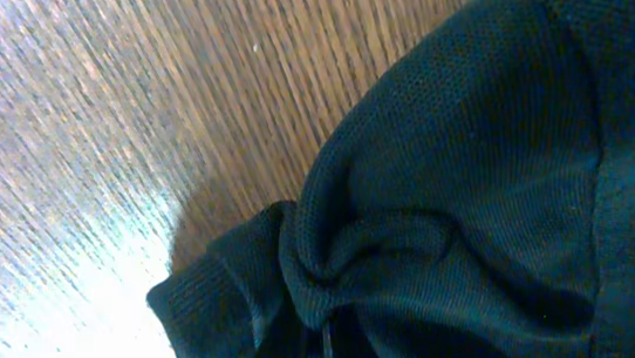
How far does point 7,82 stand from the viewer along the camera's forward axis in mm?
69

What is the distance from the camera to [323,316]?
77 mm

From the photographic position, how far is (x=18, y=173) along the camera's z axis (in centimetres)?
7.6

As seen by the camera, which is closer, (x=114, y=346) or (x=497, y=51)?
(x=497, y=51)

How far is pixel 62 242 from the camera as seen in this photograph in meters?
0.08

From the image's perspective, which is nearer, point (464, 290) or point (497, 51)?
point (497, 51)

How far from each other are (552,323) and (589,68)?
0.226ft

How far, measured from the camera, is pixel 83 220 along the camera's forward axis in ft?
0.27

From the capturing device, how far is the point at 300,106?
0.08 metres

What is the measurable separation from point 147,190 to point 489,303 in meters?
0.08

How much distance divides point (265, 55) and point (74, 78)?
36 mm

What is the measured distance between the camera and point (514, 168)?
82 millimetres

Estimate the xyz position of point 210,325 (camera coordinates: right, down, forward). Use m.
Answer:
(-0.024, 0.032, 0.085)

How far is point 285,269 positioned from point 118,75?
5.0cm

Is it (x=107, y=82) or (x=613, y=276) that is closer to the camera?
(x=107, y=82)

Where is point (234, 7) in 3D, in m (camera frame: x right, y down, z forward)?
(-0.015, -0.031, 0.069)

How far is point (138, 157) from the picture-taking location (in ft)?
0.26

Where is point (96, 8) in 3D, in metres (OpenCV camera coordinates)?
(-0.039, -0.030, 0.066)

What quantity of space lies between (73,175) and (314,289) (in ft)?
0.18

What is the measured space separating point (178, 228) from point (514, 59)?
0.08m

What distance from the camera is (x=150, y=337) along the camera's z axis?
9.8 centimetres
